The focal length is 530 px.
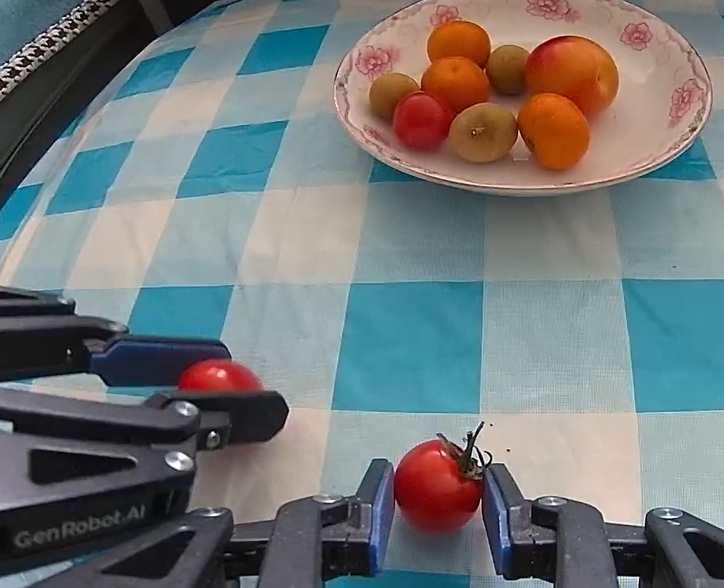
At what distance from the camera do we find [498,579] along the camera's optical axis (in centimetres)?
14.7

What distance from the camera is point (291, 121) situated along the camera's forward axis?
0.296m

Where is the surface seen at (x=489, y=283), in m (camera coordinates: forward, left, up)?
(0.208, -0.050, 0.005)

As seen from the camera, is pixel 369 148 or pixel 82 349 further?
pixel 369 148

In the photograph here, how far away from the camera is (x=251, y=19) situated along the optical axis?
388 mm

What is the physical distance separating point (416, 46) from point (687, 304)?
0.204 metres

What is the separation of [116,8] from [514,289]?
51.9 cm

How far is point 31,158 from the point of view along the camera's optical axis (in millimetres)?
415

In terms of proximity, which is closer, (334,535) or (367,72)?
(334,535)

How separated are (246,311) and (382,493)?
0.136 m

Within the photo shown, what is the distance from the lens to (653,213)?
0.205 m

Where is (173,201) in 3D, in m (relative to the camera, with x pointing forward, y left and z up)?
(0.282, 0.106, 0.053)

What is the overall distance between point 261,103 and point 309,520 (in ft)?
0.926

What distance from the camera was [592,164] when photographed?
0.215 meters

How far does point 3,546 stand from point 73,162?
1.050 ft

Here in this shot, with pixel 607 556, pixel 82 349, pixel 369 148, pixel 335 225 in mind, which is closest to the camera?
pixel 607 556

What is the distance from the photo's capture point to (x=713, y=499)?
5.44 inches

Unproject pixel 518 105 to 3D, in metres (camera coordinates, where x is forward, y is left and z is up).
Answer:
(0.250, -0.076, 0.097)

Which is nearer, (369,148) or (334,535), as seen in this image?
(334,535)

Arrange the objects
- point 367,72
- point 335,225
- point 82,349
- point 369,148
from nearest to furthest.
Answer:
point 82,349, point 369,148, point 335,225, point 367,72

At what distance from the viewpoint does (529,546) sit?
0.284 ft

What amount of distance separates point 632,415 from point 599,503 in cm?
3.4

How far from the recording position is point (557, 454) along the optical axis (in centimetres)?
16.5
